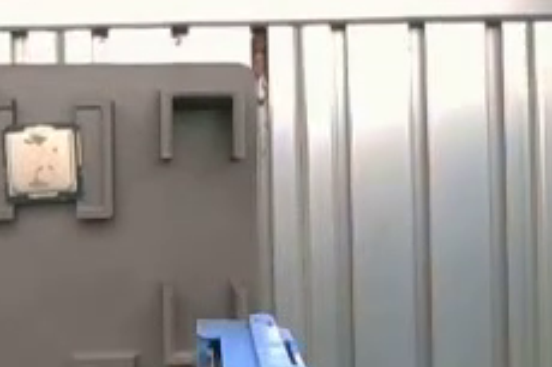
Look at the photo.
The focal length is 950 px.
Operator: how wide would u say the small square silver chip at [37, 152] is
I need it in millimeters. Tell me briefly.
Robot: Measured across, the small square silver chip at [37, 152] comes to 34 mm.
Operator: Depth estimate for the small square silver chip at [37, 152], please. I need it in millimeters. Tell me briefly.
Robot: The small square silver chip at [37, 152] lies at roughly 450 mm from the camera.
